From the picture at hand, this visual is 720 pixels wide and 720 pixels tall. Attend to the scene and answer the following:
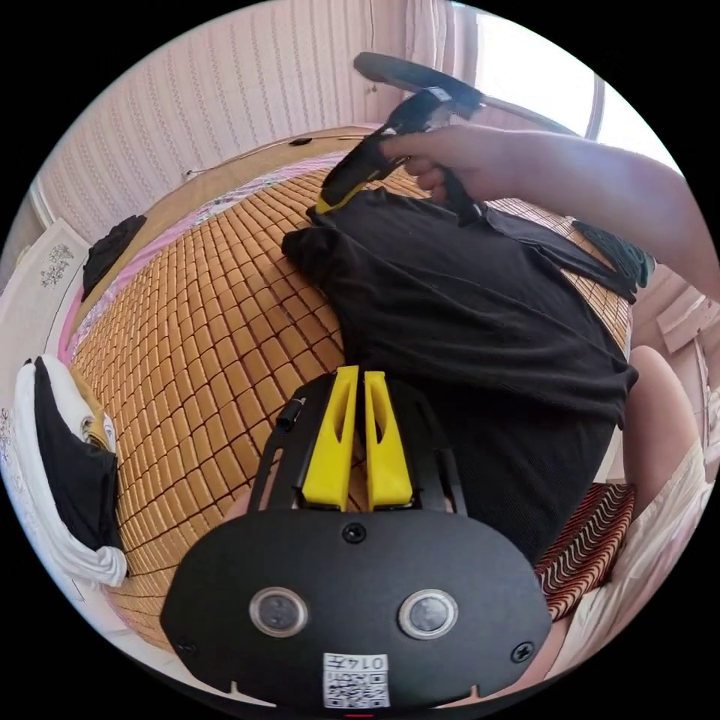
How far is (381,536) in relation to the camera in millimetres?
44

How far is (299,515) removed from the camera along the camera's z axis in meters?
0.05

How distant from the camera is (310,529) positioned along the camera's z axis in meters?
0.04

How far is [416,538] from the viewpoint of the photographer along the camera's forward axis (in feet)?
0.14

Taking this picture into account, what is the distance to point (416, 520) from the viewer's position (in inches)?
1.87

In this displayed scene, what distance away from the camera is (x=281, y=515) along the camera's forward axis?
4.8 cm

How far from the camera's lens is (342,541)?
0.04 meters

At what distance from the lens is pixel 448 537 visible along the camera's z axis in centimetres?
4.3

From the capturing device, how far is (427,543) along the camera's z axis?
42 millimetres
